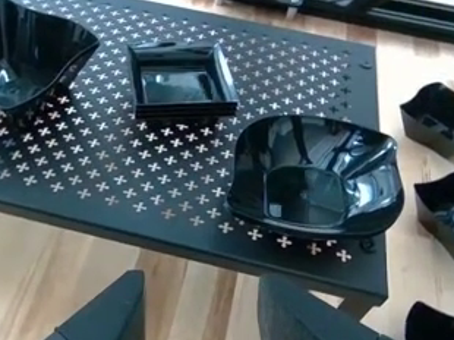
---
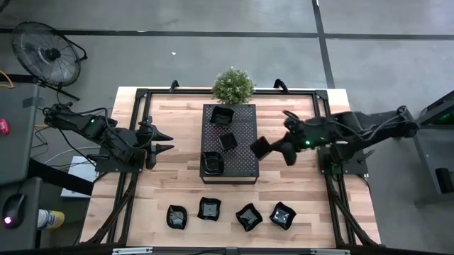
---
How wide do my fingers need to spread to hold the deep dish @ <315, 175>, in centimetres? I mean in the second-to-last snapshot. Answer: Somewhere near 8.7 cm.
